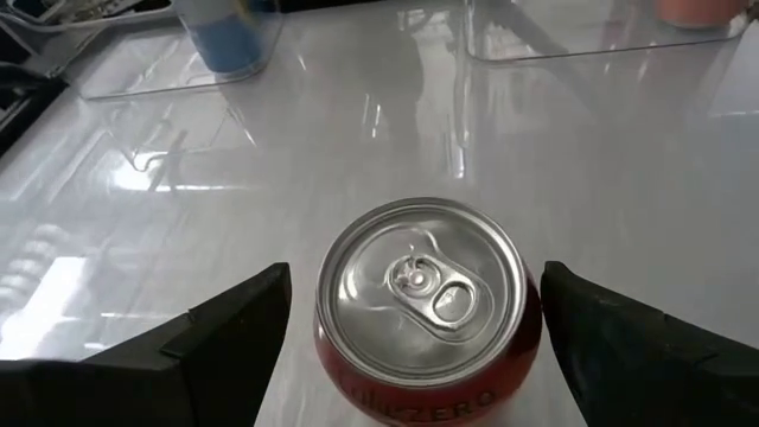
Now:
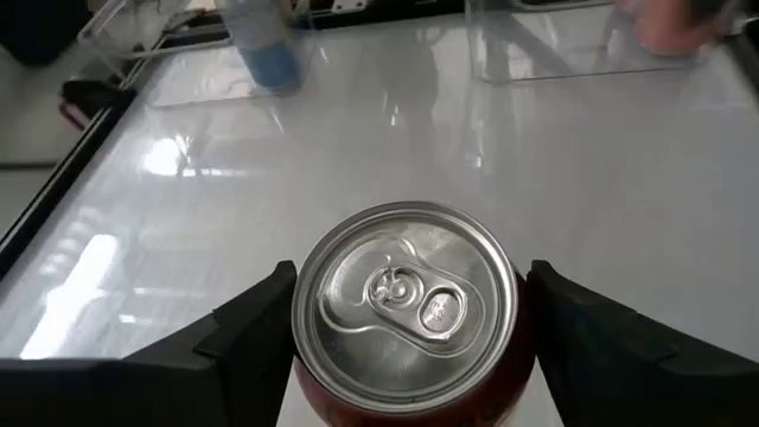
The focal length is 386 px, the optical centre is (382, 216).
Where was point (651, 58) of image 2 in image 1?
[674, 32]
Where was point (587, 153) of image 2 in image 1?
[609, 142]
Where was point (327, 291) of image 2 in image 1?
moved
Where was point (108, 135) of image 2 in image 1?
[28, 131]
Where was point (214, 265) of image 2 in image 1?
[142, 289]
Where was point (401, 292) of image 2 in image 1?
moved
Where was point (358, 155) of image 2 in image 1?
[331, 150]
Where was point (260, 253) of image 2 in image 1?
[203, 272]
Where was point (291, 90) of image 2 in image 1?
[250, 76]
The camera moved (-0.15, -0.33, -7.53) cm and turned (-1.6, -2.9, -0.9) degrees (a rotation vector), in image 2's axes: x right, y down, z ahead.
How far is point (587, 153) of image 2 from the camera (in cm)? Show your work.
In image 1: (609, 142)
Lens distortion: small
Corrected for the turn = (609, 142) rotated by (1.6, 2.9, 0.9) degrees = (639, 132)
Disparity in x = 639 − 587 = 52 px
Pixels from centre = 639 − 382 = 257 px
Depth = (focal length × move right − pixels from centre × move ahead) ÷ disparity = (386 × (-0.15) − 257 × (-7.53)) ÷ 52 = (-57.9 − (-1935.21)) ÷ 52 = 1877.31 ÷ 52 = 36.1 cm
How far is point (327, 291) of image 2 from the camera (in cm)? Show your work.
In image 1: it moved, so can't triangulate
Depth by eye ≈ 9.7 cm
